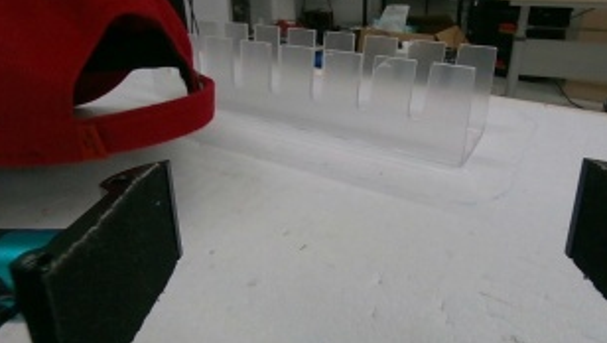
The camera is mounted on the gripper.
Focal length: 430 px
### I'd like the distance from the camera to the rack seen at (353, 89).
30.1 centimetres, roughly.

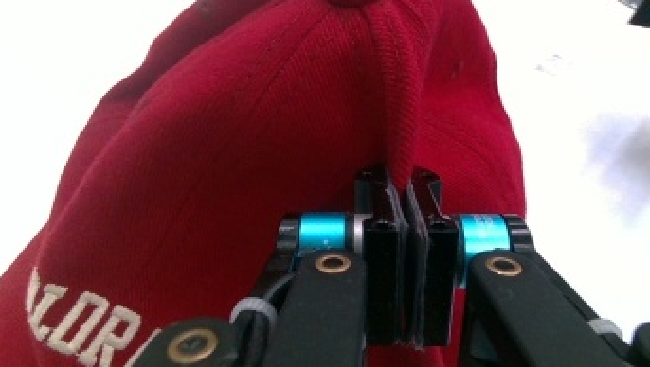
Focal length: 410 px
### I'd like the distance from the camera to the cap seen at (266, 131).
10.3 centimetres, roughly.

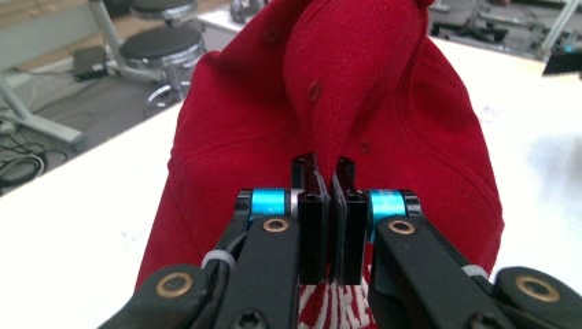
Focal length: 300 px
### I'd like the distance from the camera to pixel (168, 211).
16.0 centimetres, roughly.

